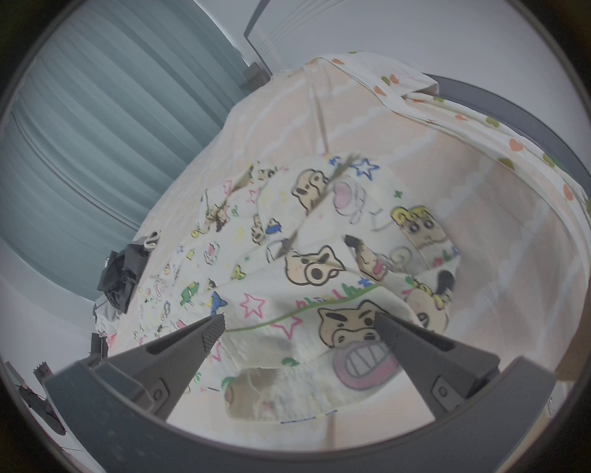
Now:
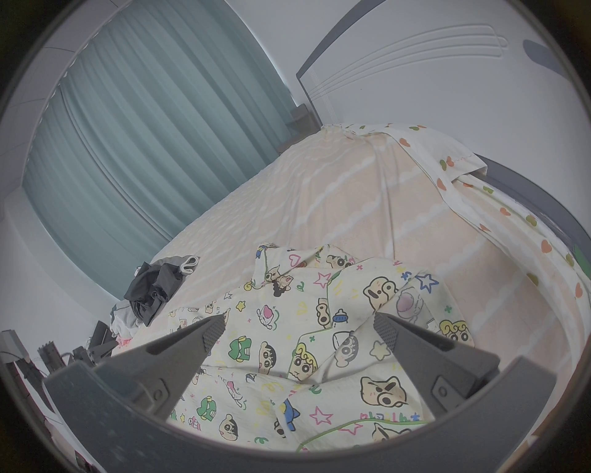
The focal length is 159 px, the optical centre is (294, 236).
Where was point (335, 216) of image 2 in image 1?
[267, 136]
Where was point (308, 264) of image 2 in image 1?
[242, 187]
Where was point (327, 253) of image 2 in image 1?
[257, 169]
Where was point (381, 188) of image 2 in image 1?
[311, 100]
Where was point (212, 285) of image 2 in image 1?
[170, 248]
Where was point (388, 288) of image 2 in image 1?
[316, 180]
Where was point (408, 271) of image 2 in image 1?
[336, 156]
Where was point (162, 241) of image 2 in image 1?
[132, 233]
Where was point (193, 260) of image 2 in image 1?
[155, 233]
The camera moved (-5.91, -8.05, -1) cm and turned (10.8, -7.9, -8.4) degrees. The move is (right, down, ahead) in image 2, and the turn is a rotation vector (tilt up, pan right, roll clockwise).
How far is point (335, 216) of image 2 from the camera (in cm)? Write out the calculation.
Match in image 1: (267, 136)
Lens distortion: too large to triangulate
Depth by eye ≈ 26.3 cm
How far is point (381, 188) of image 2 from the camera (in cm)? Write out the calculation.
Match in image 1: (311, 100)
Lens distortion: too large to triangulate
Depth by eye ≈ 23.4 cm
